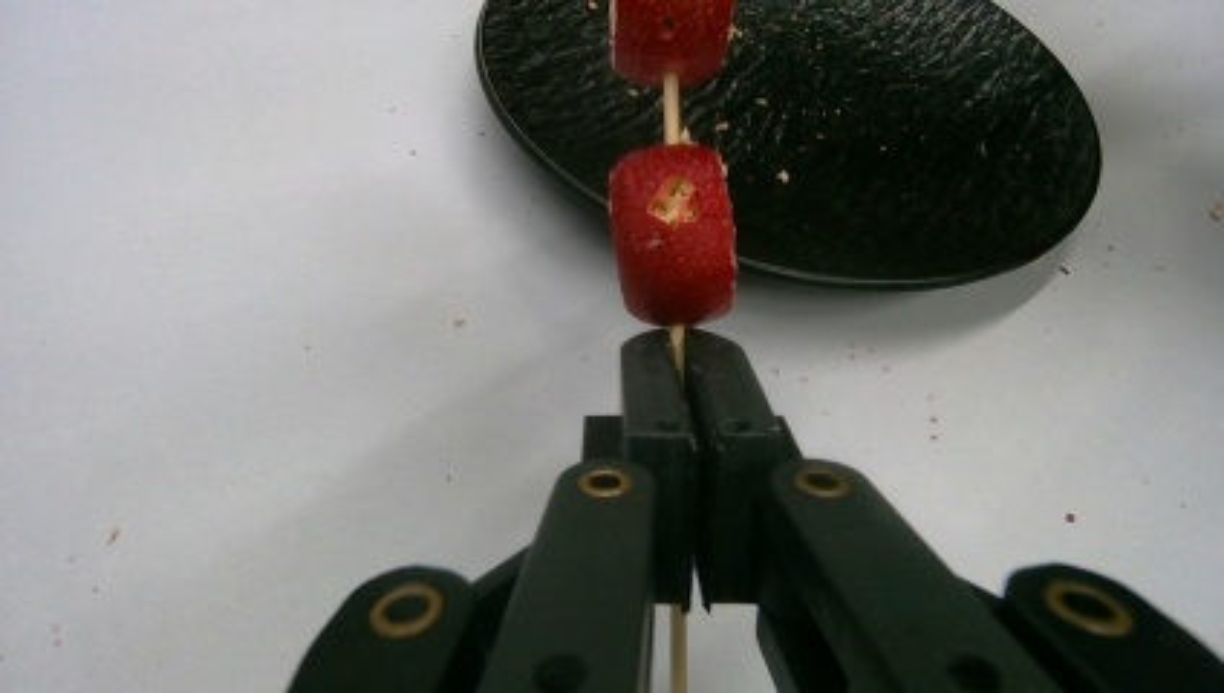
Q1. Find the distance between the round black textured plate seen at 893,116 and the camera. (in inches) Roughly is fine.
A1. 9 inches.

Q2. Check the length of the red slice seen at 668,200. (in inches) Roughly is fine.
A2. 1 inch end to end.

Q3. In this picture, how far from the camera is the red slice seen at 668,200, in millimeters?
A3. 84 millimeters or so.

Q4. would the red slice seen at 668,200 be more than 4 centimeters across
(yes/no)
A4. No

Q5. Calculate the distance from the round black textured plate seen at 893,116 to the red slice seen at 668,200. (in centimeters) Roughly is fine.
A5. Roughly 17 centimeters.

